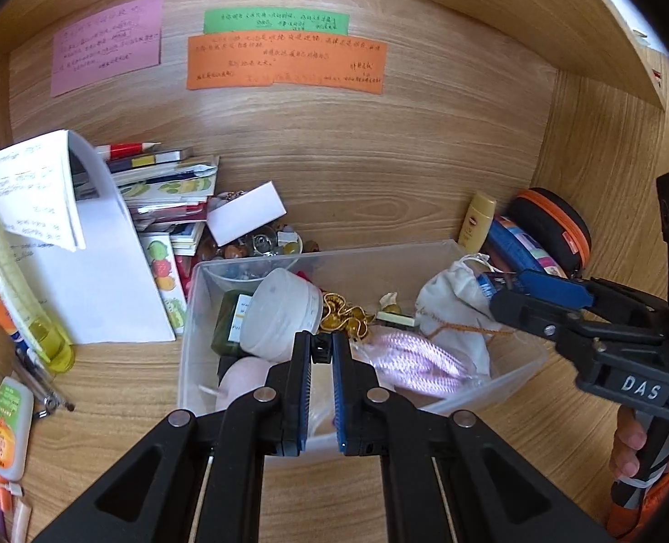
[request] Of the dark green container located at (232,323) and the white round jar located at (279,311), which one is farther from the camera? Use a full sentence.
[reply] Between the white round jar located at (279,311) and the dark green container located at (232,323), the one lying at greater depth is the dark green container.
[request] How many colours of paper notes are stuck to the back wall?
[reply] There are three colours of notes on the wall: pink, green and orange.
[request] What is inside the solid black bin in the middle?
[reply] The bin is clear plastic, not black; it holds a white jar, cord and a pouch, among other things
[request] Does the spot at pixel (197,151) lie farther from the camera than the table located at (331,499)? True or false?
[reply] True.
[request] how far away is the spot at pixel (494,357) from the camera in this shot
Report lengths in cm. Use a full sentence.
[reply] The camera sees the spot at pixel (494,357) at a depth of 22.2 cm.
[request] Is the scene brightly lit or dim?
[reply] Brightly lit
